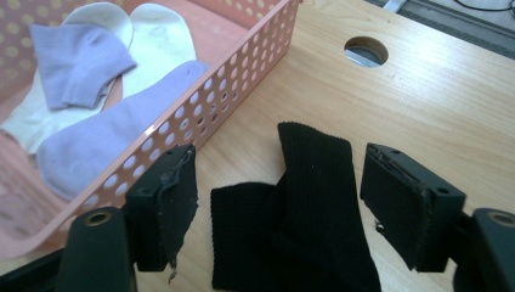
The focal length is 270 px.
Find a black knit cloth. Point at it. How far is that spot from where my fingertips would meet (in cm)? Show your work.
Where the fingertips would meet: pixel (277, 161), depth ~ 11.2 cm
Black knit cloth: pixel (290, 246), depth ~ 16.0 cm
Forward = object depth - fingertip depth = 16.0 - 11.2 = 4.8 cm
Right of the fingertips ~ 1.2 cm
Down from the fingertips ~ 5.4 cm
Total distance = sqrt(forward**2 + right**2 + down**2) = sqrt(4.8**2 + 1.2**2 + 5.4**2) = 7.3 cm
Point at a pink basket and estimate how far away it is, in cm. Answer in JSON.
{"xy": [253, 45], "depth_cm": 21.1}
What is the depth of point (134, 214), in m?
0.07
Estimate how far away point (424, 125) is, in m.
0.26
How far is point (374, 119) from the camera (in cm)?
25.8
